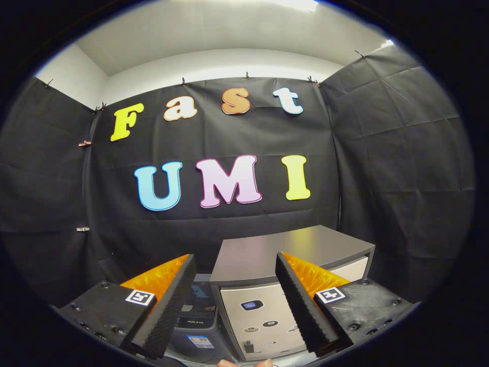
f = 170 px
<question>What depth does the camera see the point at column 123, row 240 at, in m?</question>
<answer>0.847 metres.</answer>
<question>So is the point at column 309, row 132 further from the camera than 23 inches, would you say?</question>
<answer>Yep.</answer>
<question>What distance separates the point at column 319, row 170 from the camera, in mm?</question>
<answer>984 millimetres.</answer>
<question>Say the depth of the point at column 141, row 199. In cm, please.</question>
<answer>89.3 centimetres.</answer>
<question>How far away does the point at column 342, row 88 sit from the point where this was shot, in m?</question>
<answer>0.808 metres.</answer>
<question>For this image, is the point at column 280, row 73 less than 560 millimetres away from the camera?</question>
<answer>Nope.</answer>
